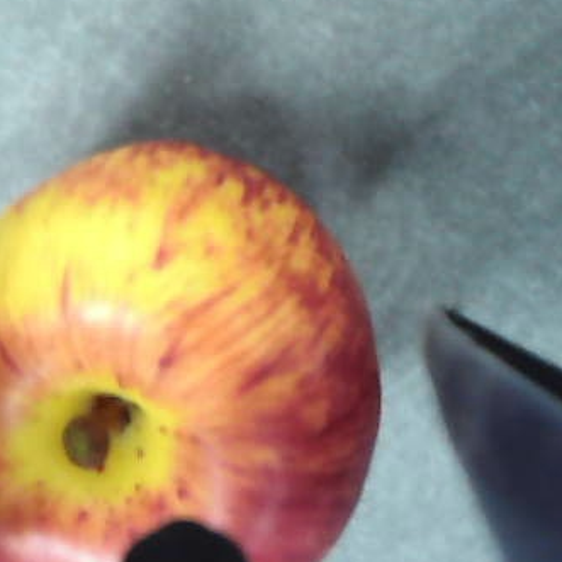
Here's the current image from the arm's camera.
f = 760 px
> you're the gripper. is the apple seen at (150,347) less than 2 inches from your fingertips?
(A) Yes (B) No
A
